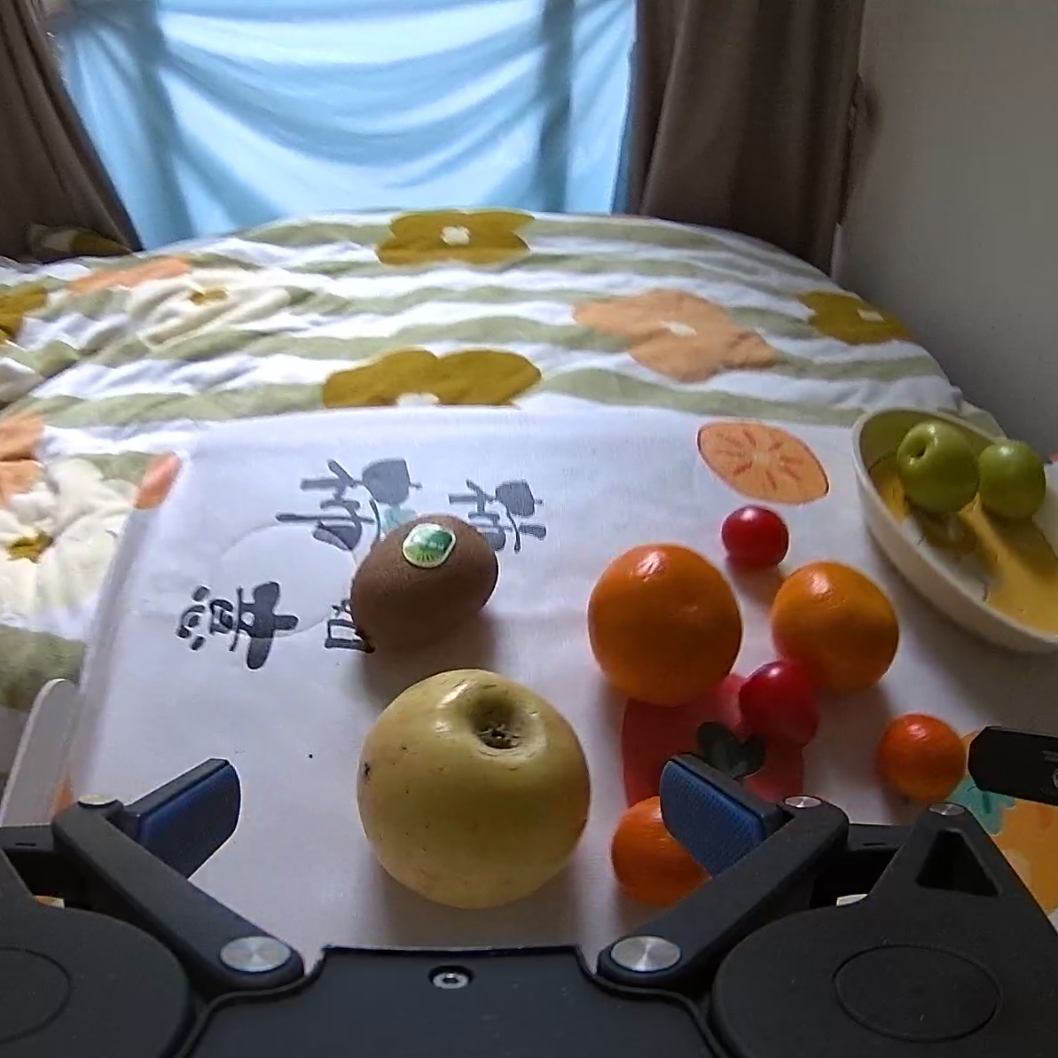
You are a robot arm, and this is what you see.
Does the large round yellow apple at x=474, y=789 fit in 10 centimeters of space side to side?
Yes
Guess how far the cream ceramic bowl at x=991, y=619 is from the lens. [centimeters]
Around 23.7 centimeters
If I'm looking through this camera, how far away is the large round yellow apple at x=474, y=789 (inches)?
Around 6.8 inches
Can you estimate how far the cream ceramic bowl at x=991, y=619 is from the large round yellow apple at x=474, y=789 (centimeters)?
Around 26.3 centimeters
